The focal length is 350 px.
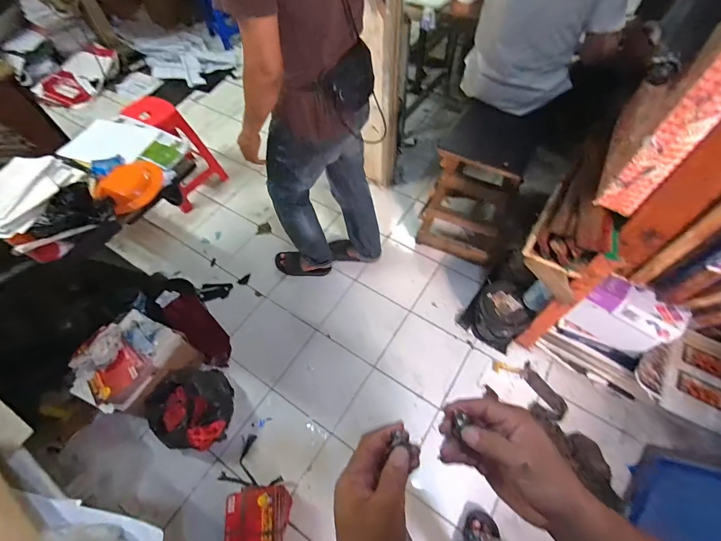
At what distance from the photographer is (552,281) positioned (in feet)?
3.541

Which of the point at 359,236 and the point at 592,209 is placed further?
the point at 359,236

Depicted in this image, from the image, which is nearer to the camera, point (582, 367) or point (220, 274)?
point (582, 367)

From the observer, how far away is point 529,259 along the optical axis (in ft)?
3.454

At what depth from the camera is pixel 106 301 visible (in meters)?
1.454

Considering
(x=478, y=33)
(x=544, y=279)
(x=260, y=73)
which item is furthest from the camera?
(x=478, y=33)

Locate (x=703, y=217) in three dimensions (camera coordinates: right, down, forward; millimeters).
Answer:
(726, -112, 735)

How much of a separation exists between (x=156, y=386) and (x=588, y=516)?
1364 millimetres

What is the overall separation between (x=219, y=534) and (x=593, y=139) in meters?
1.741

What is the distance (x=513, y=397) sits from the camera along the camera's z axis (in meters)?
1.372

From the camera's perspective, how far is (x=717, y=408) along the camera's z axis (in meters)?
1.199

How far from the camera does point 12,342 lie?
1177 millimetres

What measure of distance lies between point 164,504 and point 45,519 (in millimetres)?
699

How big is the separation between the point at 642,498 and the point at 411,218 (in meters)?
1.517

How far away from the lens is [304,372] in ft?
4.720

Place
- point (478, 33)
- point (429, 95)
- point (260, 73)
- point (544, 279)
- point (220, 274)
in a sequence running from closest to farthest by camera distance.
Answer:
point (260, 73), point (544, 279), point (478, 33), point (220, 274), point (429, 95)

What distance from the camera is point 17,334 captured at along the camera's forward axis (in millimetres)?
1184

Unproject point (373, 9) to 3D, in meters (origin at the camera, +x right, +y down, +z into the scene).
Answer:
(0.045, -0.916, 1.222)

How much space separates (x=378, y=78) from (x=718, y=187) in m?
1.170

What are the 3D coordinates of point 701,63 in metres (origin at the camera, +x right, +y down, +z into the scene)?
(0.593, -0.360, 0.605)

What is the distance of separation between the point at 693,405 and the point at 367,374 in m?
1.154

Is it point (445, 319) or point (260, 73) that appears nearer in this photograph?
point (260, 73)

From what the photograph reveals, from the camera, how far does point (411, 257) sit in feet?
5.611
